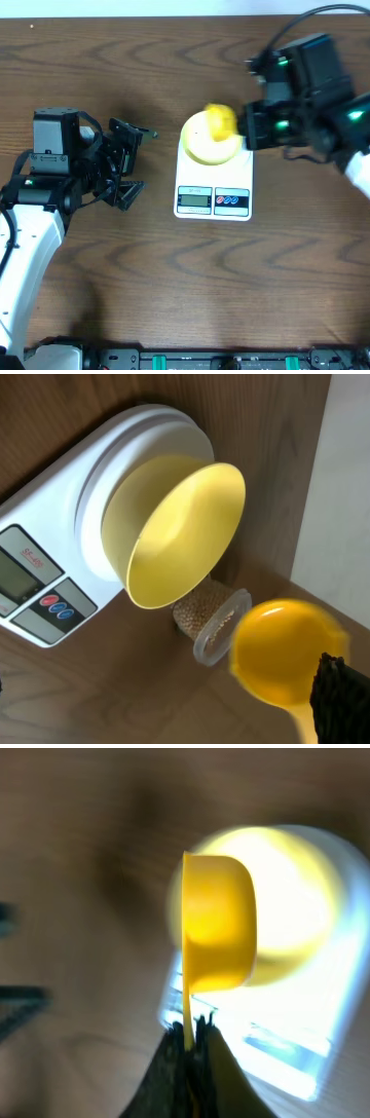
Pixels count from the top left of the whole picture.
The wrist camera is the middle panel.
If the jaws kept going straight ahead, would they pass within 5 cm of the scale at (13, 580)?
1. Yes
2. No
2
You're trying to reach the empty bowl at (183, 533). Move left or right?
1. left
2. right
2
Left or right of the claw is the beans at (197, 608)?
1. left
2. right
2
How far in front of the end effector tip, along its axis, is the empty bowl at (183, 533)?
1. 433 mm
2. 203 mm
2
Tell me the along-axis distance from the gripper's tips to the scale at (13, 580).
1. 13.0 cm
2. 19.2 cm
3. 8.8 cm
1
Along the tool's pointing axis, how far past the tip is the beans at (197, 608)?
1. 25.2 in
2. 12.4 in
2
